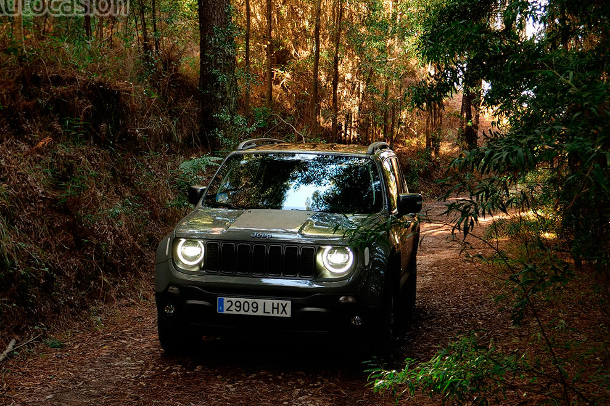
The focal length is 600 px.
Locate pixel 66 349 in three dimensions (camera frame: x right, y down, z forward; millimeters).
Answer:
(-2410, 1487, 6136)

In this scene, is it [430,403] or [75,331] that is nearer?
[430,403]

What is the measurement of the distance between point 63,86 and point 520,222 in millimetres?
7109

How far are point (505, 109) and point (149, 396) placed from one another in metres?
4.87

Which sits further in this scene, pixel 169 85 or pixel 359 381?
pixel 169 85

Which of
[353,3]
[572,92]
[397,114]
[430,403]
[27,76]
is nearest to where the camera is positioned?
[572,92]

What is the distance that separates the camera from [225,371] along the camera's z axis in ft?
18.1

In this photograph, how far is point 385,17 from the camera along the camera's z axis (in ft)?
68.8

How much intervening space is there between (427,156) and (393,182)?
17710 millimetres

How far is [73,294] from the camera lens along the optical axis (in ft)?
23.6

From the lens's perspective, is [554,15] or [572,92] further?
[554,15]

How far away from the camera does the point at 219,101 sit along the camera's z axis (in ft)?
45.1

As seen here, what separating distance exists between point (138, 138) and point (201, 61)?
3435 mm

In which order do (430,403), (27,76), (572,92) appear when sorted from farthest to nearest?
(27,76) → (430,403) → (572,92)

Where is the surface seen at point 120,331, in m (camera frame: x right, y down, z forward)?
(-2.09, 1.45, 6.85)

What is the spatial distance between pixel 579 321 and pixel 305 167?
3421 millimetres

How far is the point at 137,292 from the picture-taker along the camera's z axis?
8240 mm

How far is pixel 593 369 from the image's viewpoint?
5.03 metres

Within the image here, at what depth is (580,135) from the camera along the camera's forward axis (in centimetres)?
292

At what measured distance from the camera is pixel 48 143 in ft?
28.5

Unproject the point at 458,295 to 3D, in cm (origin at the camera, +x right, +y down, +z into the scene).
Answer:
(224, 135, 876)

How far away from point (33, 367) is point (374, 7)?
17.3 m

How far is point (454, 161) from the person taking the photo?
3.08m
